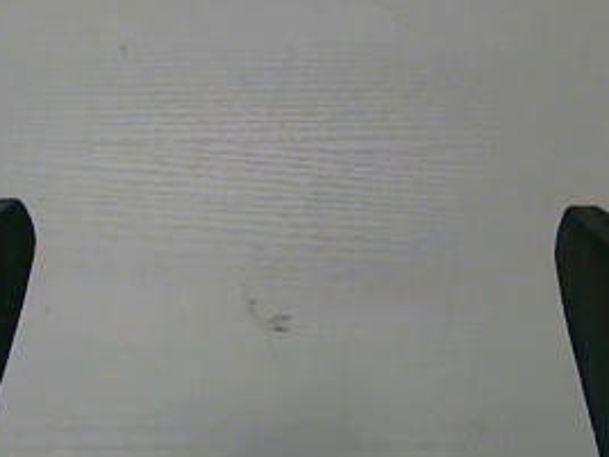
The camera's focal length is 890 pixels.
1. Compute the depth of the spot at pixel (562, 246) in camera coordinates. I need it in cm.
Approximately 14.9cm.
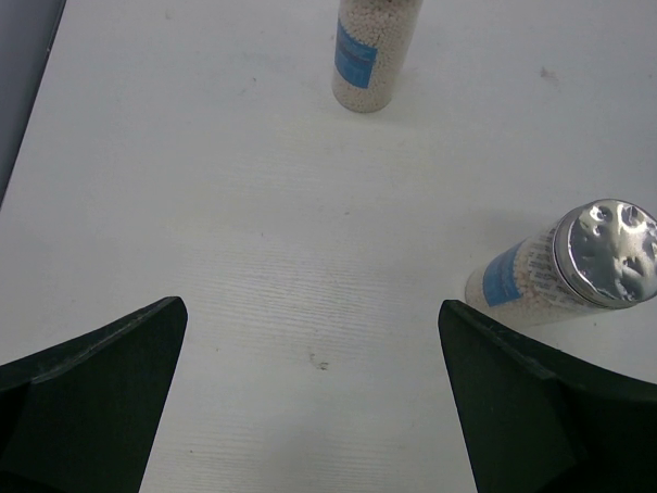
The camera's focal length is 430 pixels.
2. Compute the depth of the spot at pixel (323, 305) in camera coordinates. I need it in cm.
Approximately 34.5cm.
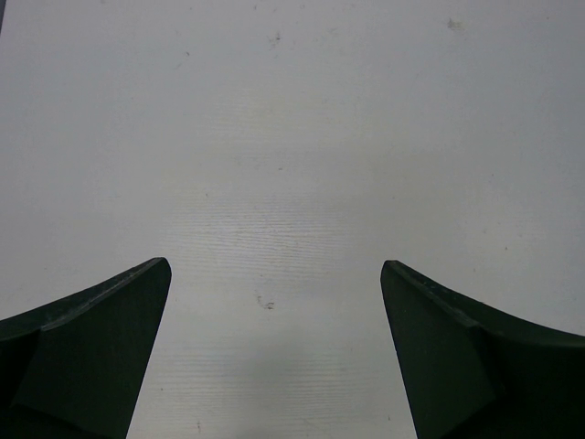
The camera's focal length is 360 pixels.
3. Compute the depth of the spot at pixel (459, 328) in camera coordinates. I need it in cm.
Approximately 8.3cm.
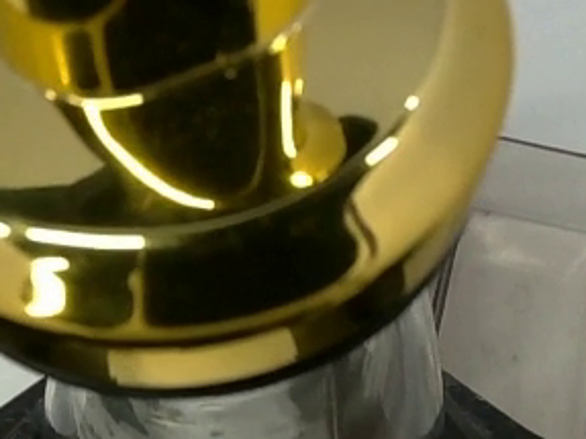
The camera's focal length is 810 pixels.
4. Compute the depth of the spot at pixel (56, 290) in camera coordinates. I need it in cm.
Approximately 6.1cm.
